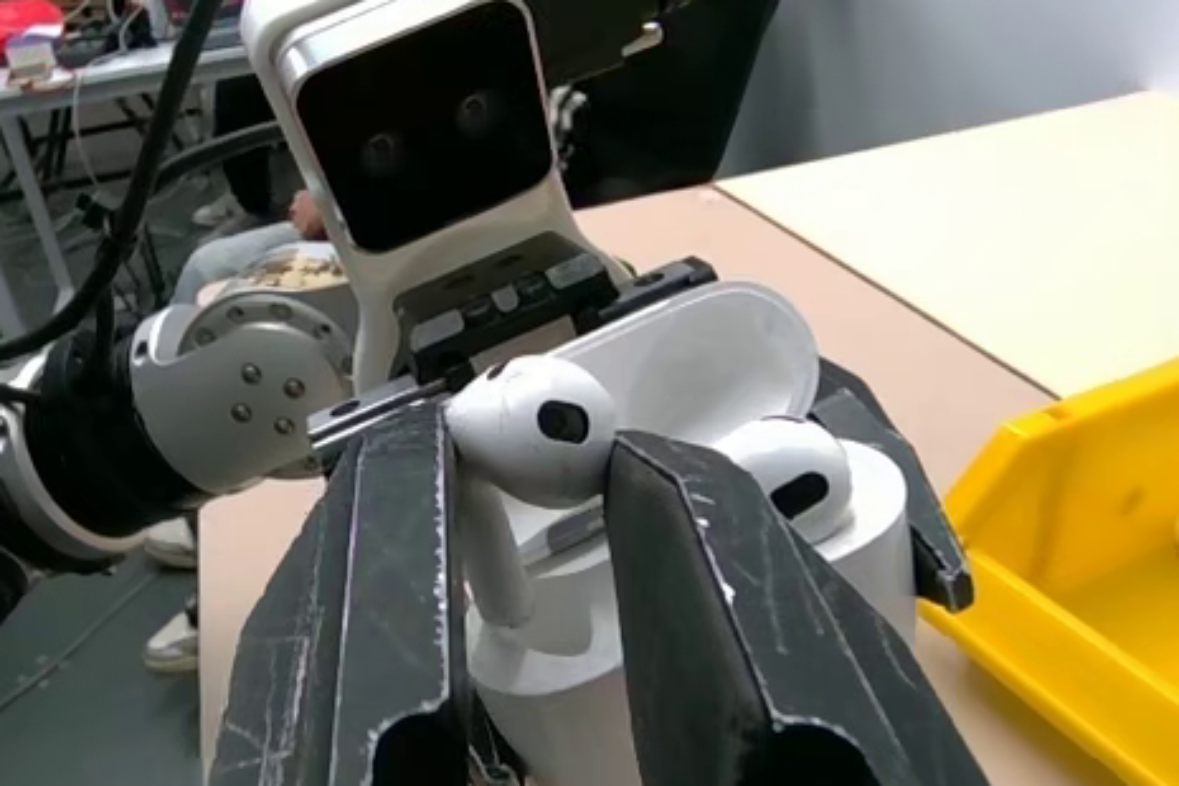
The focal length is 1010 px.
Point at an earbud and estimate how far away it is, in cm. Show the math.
Location: (799, 462)
Edge pixels: (758, 422), (849, 521)
Span in pixels = sqrt((849 - 758)^2 + (521 - 422)^2) = 134 px
Physical span: about 1.4 cm
Depth = focal length * physical span / span in pixels = 1010 * 1.4 / 134 = 10.6 cm
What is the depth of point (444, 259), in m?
0.182
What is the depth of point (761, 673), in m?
0.062
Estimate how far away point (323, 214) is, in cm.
18.1
